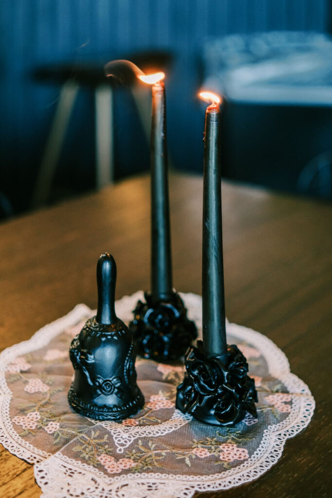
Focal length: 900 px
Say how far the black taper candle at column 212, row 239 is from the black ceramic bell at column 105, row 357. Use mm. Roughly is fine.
136 mm

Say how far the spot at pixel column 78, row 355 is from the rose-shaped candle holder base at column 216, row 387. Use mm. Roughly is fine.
121 mm

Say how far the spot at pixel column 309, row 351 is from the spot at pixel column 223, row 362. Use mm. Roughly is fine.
171 mm

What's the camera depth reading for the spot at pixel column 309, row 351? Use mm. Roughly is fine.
909 mm

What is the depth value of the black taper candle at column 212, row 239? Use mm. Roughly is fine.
725 mm

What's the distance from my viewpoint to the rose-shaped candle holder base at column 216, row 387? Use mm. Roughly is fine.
763 mm

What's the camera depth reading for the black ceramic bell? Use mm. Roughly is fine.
754 mm

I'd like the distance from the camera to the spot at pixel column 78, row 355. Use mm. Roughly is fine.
760 mm

